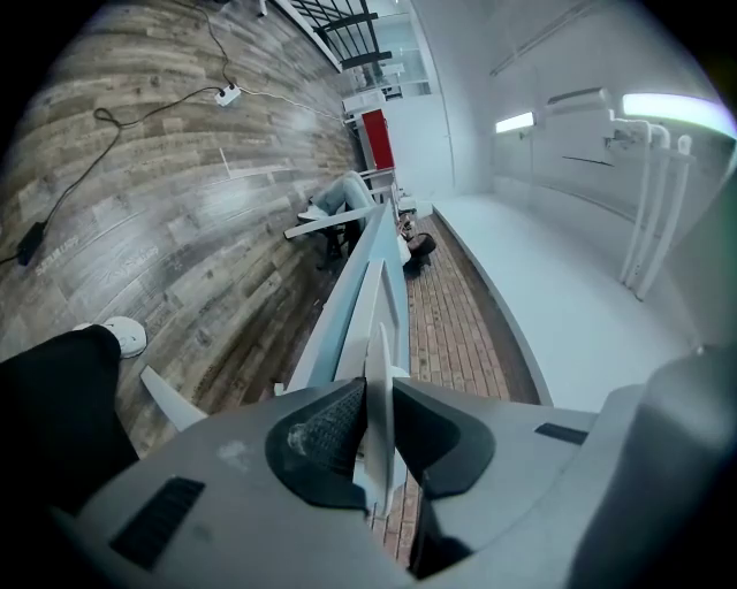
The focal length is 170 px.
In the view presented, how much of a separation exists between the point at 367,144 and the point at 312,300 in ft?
12.935

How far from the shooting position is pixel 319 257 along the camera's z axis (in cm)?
159.2

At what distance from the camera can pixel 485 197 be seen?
318.8 cm

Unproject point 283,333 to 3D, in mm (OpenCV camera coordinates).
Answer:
(-575, 259, 1055)

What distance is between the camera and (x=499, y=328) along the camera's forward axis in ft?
3.332

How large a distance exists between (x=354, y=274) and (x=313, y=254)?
1.293 meters

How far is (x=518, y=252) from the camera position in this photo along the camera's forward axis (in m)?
1.372

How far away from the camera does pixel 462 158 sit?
10.203ft

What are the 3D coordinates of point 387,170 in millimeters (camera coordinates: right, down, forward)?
(329, -2574, 3190)

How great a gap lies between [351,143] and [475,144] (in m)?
2.744

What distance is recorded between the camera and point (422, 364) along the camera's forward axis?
3.220 ft

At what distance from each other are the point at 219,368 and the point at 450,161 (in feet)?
16.174

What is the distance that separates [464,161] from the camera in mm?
3151

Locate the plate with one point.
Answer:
(379,404)

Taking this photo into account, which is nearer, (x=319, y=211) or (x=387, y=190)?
(x=319, y=211)

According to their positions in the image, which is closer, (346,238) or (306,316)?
(306,316)

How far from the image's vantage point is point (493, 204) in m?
2.706

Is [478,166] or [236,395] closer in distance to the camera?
[236,395]
